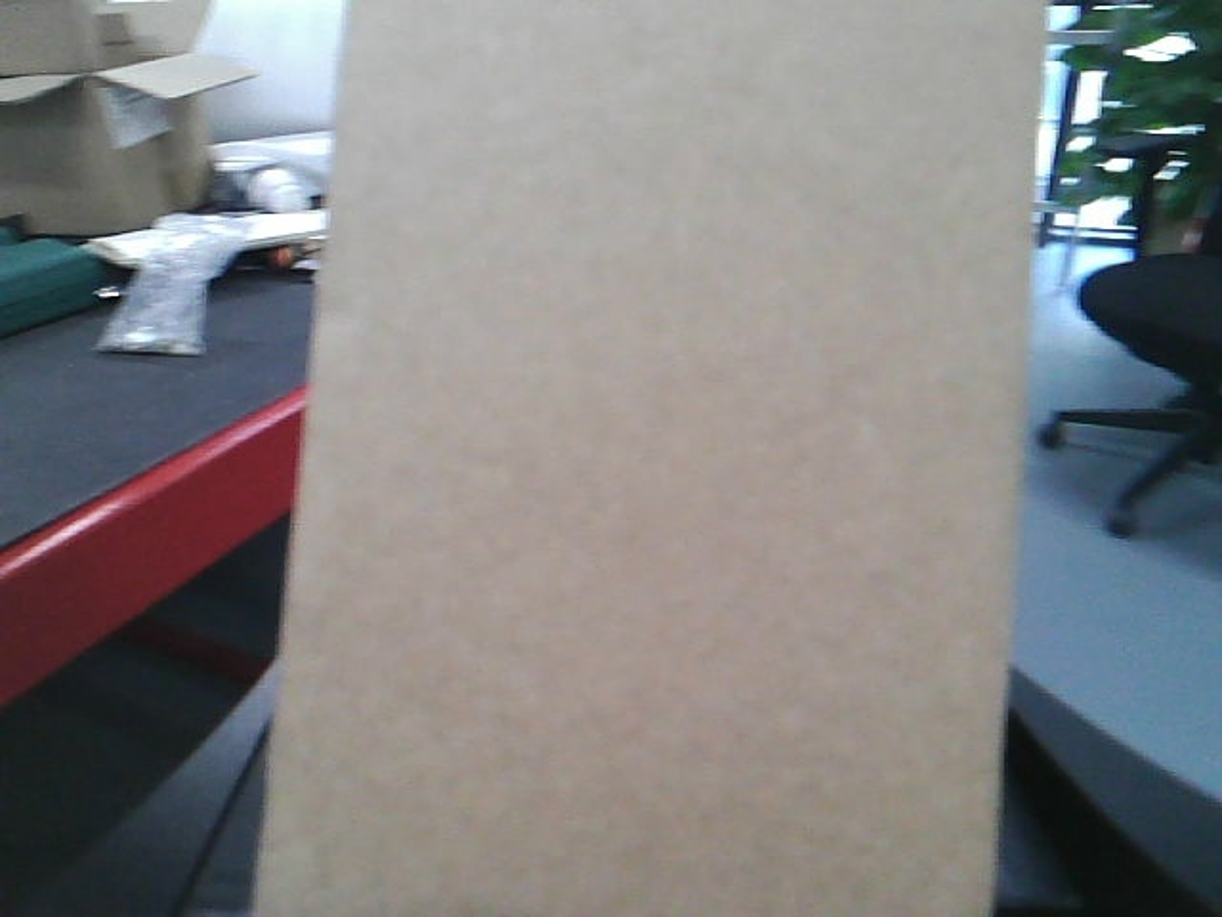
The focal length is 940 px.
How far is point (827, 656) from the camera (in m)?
0.070
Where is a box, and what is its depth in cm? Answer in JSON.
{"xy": [650, 480], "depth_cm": 7.1}
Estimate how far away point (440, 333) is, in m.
0.072
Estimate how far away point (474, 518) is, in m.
0.071
